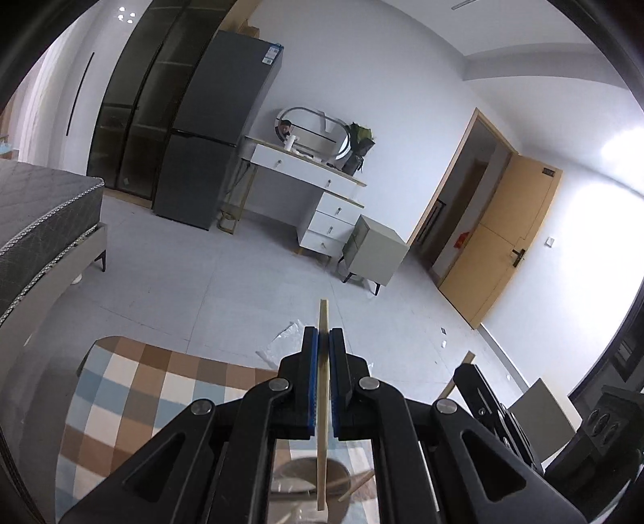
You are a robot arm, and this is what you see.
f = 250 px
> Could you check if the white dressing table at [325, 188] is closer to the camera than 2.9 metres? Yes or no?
yes
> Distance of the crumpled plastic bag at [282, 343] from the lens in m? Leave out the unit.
1.06
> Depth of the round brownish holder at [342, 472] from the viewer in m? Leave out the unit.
0.21
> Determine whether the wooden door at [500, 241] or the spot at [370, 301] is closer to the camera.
spot at [370, 301]
